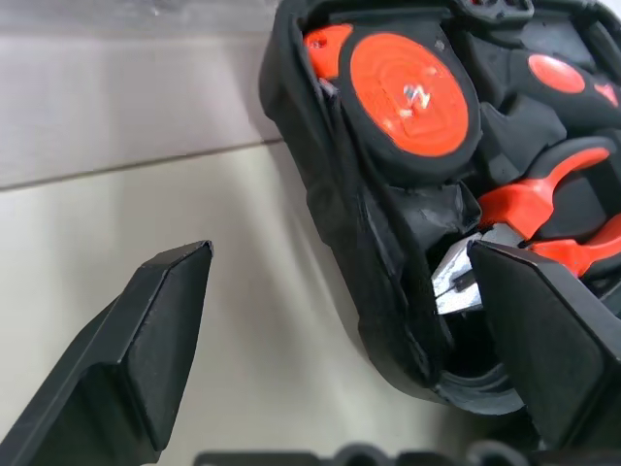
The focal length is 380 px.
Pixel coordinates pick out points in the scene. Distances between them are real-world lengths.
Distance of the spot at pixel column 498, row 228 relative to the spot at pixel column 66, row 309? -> Roughly 13.8 centimeters.
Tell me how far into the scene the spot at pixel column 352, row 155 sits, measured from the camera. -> About 11.3 centimeters from the camera.
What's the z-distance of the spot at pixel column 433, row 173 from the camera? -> 12.2 centimeters, roughly.
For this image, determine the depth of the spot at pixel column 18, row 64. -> Close to 12.1 centimeters.
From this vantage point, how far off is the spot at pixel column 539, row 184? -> Roughly 14.7 centimeters from the viewpoint.
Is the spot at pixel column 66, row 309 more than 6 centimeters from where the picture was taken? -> Yes
